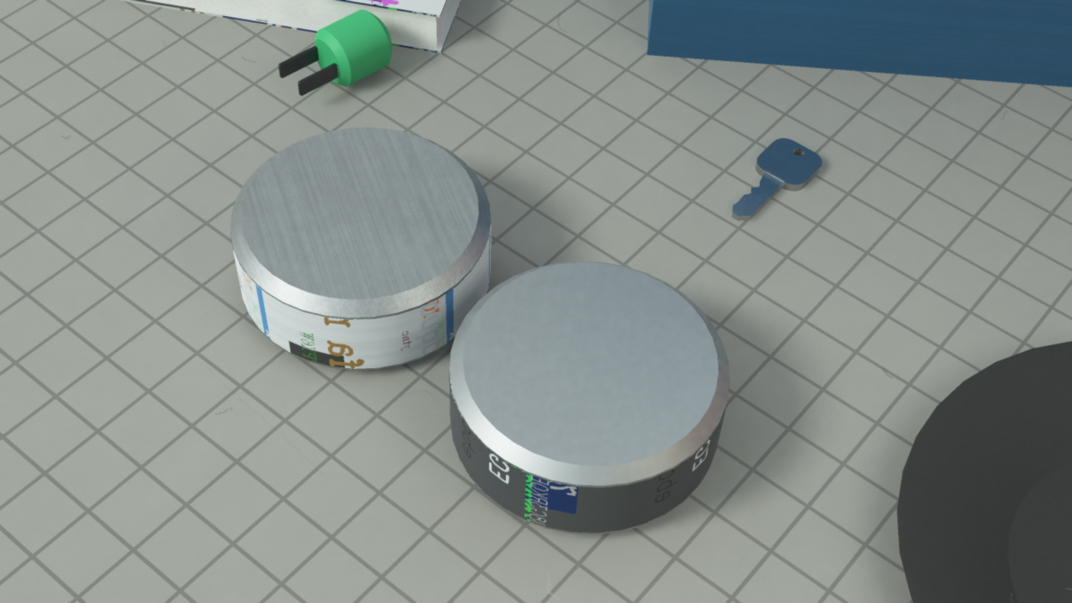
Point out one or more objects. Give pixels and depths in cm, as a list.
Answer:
- can (587, 396): 42.3 cm
- charger (343, 52): 54.0 cm

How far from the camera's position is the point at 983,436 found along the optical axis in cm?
44.6

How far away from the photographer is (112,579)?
41.9 centimetres

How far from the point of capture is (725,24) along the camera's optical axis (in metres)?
0.561

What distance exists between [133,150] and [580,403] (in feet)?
0.702

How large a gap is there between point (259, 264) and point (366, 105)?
12.0cm

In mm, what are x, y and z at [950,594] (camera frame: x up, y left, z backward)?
(-84, -118, -409)

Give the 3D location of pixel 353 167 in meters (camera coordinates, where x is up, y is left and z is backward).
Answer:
(0.045, 0.061, -0.480)

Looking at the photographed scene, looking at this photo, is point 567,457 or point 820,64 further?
point 820,64

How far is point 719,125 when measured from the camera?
21.67 inches

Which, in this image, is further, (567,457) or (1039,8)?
(1039,8)

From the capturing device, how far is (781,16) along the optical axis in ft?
1.822

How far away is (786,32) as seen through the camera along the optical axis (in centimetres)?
56.1

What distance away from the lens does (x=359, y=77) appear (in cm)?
55.1

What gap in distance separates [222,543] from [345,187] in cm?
12.3

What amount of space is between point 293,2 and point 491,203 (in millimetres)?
125

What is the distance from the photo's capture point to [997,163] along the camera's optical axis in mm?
542

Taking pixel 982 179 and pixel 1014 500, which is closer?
pixel 1014 500
